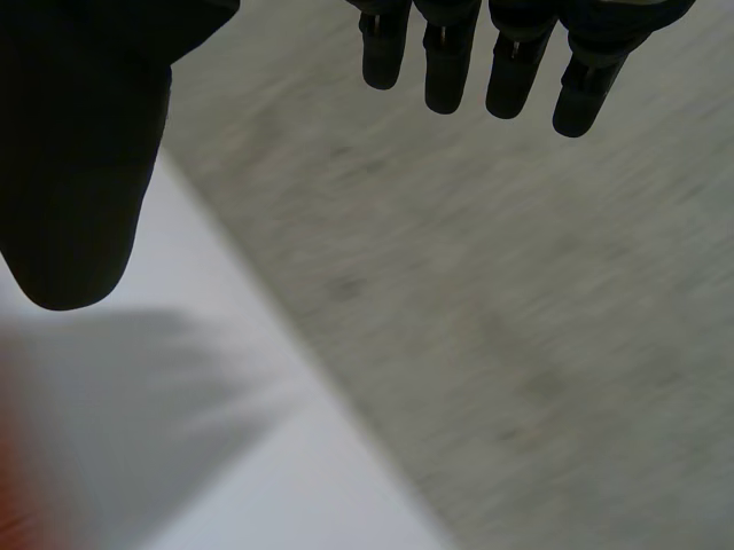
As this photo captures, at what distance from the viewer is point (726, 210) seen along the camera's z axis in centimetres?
39.2

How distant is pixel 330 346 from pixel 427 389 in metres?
0.100

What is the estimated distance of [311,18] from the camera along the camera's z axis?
467 millimetres

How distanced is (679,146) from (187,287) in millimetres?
460

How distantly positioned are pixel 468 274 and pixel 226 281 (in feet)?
0.760

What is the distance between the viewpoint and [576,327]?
1.331ft

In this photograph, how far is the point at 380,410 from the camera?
42.8 cm

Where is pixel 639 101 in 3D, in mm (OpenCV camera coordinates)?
(253, -156, 410)

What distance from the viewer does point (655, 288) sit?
0.397 m

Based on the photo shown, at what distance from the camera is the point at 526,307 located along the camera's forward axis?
1.357 ft

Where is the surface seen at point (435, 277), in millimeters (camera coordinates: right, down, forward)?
(68, 6, 429)

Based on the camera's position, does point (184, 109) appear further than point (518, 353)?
Yes

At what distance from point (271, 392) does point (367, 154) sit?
0.799ft

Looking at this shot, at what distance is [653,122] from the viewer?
407mm

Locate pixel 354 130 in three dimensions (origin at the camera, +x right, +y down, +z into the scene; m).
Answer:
(-0.008, -0.141, 0.451)

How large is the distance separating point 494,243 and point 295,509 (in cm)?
28.3

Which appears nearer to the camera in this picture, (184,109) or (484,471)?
(484,471)

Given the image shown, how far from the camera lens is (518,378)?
41.1 centimetres

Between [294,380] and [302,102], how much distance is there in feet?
0.914

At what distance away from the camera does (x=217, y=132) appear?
1.557 feet
